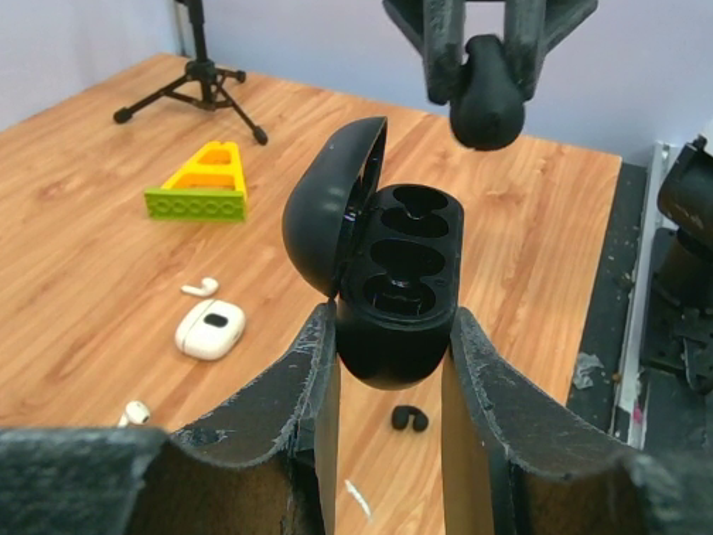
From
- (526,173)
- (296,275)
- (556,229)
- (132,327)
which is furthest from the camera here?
(526,173)

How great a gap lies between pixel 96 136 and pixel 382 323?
73.2 cm

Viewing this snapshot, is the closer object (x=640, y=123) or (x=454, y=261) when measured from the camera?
(x=454, y=261)

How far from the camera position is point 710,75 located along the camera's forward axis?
2.285ft

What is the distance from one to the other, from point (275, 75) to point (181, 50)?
0.160 meters

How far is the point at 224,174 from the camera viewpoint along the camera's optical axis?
66.2 cm

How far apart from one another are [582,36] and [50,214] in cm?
64.1

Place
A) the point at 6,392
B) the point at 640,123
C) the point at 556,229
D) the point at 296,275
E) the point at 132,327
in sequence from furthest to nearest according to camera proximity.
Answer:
the point at 640,123 → the point at 556,229 → the point at 296,275 → the point at 132,327 → the point at 6,392

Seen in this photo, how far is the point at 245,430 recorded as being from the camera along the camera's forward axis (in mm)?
78

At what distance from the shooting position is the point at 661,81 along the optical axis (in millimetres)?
725

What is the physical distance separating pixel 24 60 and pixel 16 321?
40.3cm

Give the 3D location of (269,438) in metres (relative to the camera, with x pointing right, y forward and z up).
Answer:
(-0.010, 0.076, -0.021)

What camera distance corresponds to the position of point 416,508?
1.289ft

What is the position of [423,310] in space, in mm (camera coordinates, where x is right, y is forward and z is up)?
(14, 123, -9)

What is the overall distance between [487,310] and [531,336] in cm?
4.5

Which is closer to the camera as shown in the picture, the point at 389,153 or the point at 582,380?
the point at 582,380

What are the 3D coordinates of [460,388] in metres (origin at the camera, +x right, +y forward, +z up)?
(0.017, 0.097, -0.019)

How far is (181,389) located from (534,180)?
45.2 cm

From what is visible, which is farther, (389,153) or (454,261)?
(389,153)

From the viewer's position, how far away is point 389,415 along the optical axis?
17.64 inches

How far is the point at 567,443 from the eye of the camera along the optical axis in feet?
0.235

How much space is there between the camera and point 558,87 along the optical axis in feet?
2.563

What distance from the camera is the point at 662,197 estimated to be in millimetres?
486
